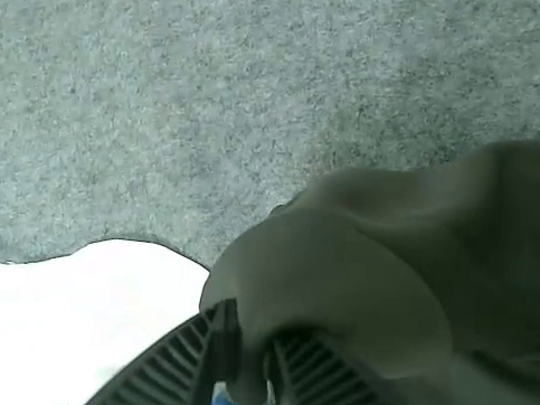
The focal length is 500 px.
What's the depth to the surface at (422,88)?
27.9 cm
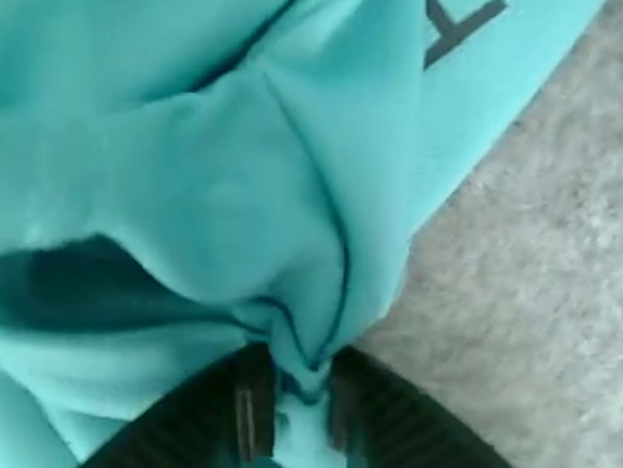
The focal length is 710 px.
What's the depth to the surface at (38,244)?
11.7 cm
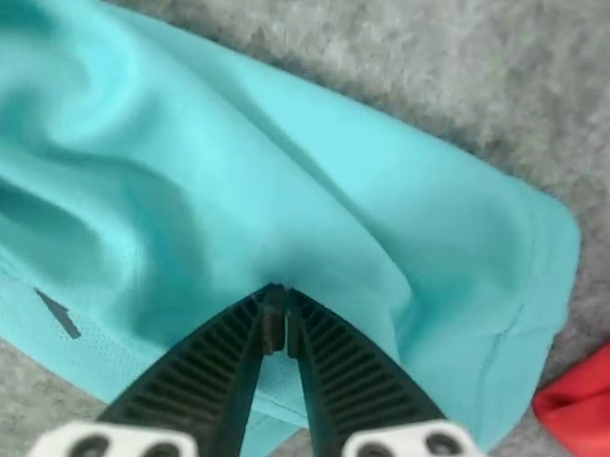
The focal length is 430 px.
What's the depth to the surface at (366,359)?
9.8 cm
